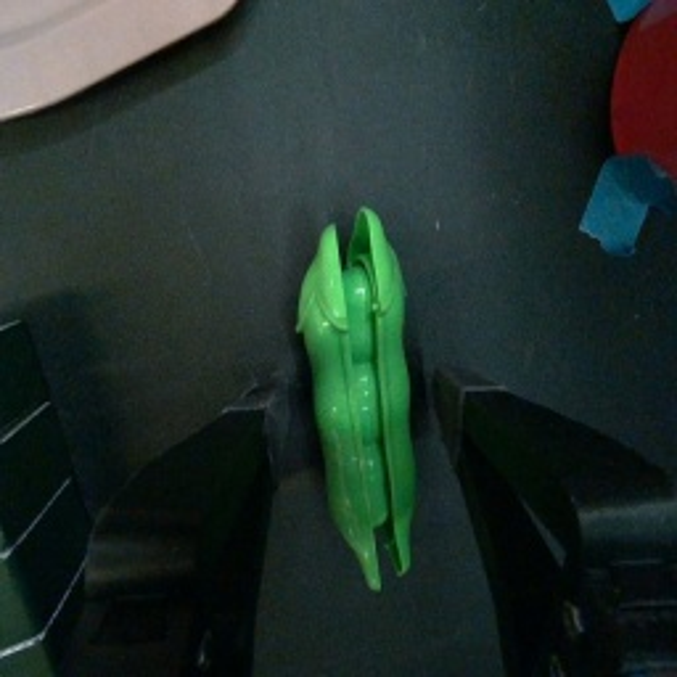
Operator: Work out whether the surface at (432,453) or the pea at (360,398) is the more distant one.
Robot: surface at (432,453)
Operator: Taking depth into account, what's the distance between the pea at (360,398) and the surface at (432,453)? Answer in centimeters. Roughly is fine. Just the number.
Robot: 6
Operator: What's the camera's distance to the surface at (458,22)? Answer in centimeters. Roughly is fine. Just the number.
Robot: 15
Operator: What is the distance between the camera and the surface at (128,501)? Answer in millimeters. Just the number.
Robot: 78
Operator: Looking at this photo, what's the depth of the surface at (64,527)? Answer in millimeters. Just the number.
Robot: 143
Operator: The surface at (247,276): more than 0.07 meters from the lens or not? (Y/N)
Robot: Y
